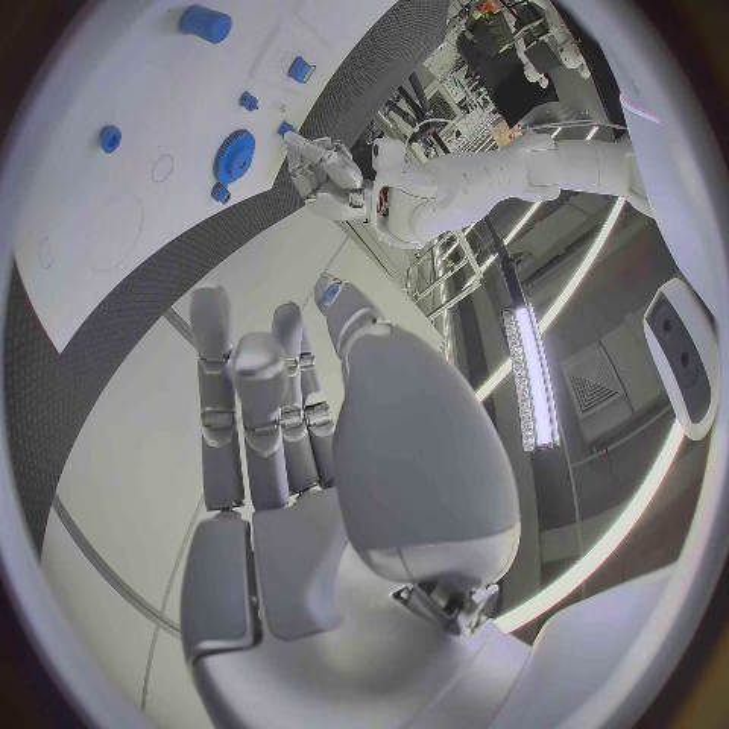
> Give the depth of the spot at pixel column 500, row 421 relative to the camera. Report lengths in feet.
7.7 feet
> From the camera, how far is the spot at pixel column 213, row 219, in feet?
0.9 feet
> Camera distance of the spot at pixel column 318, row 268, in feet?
4.6 feet
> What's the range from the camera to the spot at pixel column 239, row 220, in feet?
1.2 feet
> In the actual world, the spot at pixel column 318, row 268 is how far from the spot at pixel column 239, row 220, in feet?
3.6 feet
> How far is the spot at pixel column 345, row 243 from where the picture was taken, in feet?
4.6 feet
